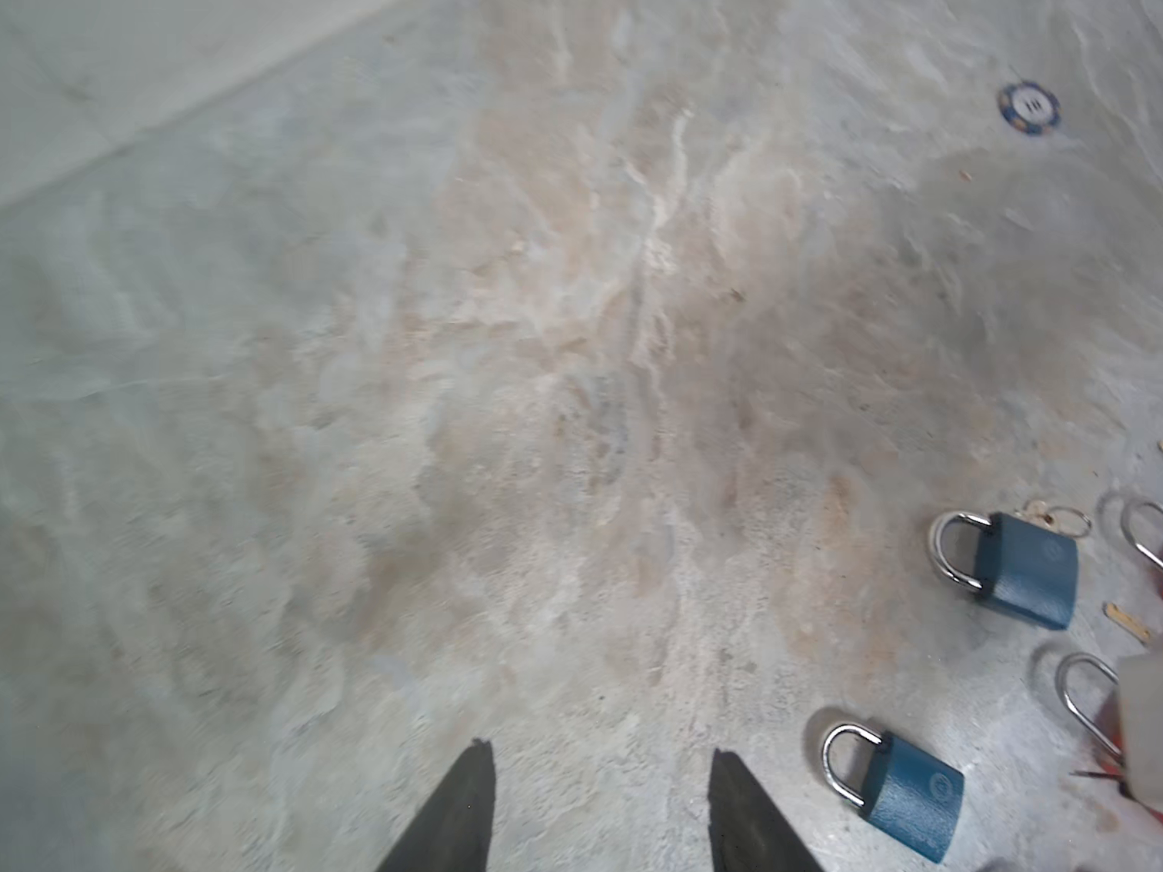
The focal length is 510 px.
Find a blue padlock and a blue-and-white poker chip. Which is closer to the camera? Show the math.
Blue padlock: pixel (911, 797), depth ≈ 22.4 cm
Blue-and-white poker chip: pixel (1029, 104), depth ≈ 34.8 cm
Compare the depths: 22.4 < 34.8
Closer to the camera: blue padlock
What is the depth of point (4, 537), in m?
0.24
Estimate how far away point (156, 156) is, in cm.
30.1
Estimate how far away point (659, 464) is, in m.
0.27
